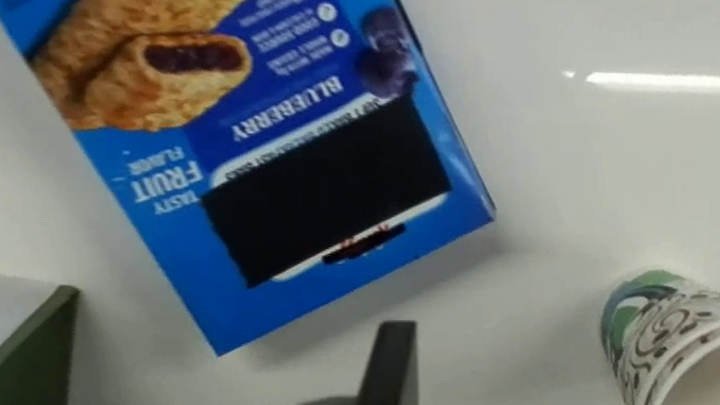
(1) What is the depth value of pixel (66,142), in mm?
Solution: 388 mm from the camera.
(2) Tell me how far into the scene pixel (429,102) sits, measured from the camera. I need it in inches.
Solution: 13.3 in from the camera.
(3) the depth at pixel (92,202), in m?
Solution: It's about 0.393 m away.
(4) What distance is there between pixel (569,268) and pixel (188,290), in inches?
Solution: I'd say 7.4 in.
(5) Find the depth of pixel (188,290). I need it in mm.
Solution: Its depth is about 358 mm.
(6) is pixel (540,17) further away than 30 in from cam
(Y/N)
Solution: N
